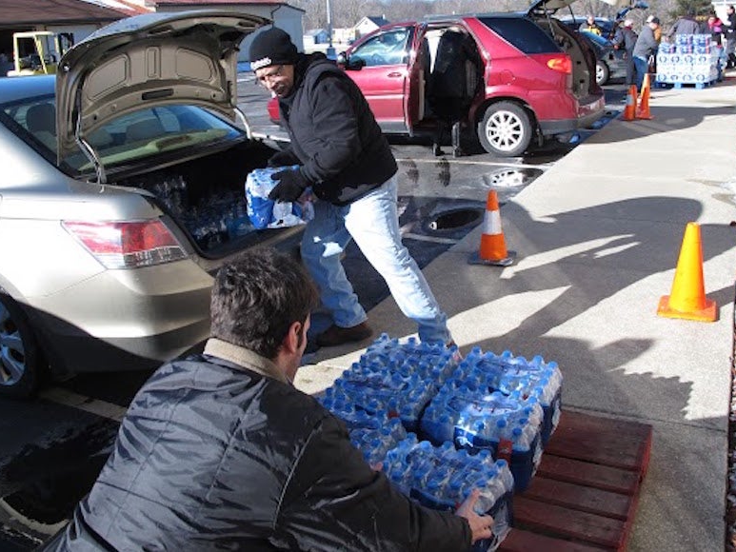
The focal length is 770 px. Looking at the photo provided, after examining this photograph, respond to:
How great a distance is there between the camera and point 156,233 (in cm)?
355

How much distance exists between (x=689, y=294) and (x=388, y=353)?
2.34m

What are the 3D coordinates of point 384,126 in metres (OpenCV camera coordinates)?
(0.22, -2.00, 10.26)

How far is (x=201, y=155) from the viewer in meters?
4.69

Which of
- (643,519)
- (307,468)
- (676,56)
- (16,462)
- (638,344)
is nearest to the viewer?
(307,468)

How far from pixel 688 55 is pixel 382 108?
32.2 feet

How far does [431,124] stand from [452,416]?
822cm

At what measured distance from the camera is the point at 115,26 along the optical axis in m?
3.69

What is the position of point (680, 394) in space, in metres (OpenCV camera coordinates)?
(1.54, 0.58, 3.77)

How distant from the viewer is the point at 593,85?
416 inches

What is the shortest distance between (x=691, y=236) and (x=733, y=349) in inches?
30.2

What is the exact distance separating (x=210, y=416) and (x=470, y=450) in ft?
4.21

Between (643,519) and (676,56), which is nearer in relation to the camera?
(643,519)

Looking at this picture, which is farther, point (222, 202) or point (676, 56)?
point (676, 56)

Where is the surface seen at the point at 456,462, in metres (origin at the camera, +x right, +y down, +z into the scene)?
(0.29, 0.61, 2.52)

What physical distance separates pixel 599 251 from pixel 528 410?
362 centimetres

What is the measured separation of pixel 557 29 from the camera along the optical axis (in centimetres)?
1039

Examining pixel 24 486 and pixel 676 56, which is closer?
pixel 24 486

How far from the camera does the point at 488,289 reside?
5.30 meters

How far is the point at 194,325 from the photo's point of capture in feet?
12.1

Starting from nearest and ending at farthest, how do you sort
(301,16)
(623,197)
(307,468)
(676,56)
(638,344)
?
1. (307,468)
2. (638,344)
3. (623,197)
4. (676,56)
5. (301,16)

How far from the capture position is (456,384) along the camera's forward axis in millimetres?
3009

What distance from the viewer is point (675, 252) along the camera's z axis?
19.4ft
